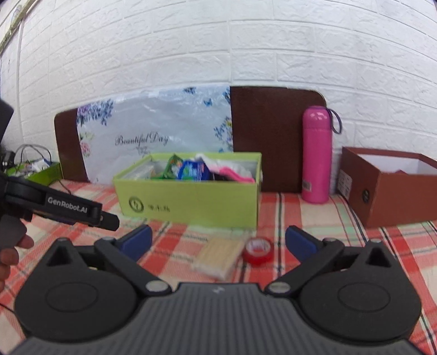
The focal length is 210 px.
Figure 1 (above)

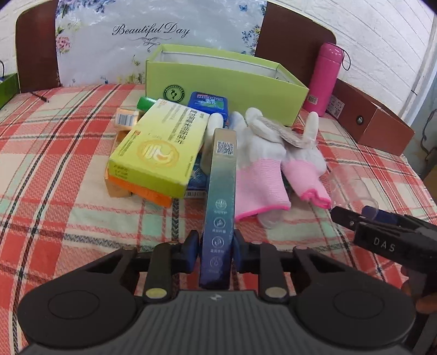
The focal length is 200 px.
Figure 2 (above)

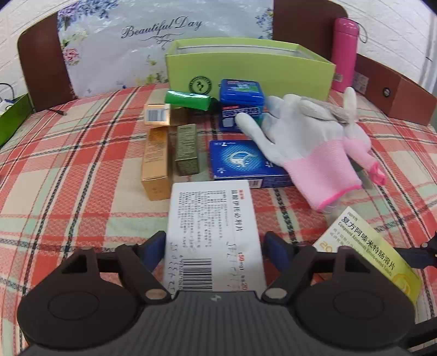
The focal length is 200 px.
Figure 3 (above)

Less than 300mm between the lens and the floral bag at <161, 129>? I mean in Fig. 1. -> No.
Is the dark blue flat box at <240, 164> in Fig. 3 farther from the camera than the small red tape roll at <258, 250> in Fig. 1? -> No.
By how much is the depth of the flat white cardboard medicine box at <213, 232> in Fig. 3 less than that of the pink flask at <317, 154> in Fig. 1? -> 244mm.
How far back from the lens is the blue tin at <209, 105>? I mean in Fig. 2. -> 250mm.
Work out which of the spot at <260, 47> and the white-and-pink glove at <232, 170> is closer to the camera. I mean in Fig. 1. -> The white-and-pink glove at <232, 170>.
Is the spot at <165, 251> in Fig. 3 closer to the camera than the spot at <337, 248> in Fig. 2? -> Yes.
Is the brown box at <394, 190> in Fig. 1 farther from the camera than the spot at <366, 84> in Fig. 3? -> No.
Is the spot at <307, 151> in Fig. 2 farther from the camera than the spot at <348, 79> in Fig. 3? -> No.
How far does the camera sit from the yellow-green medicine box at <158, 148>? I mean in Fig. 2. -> 166mm.
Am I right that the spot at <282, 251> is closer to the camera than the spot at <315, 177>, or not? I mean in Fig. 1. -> Yes.
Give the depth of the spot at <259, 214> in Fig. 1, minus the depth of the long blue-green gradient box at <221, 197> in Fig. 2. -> 241mm.
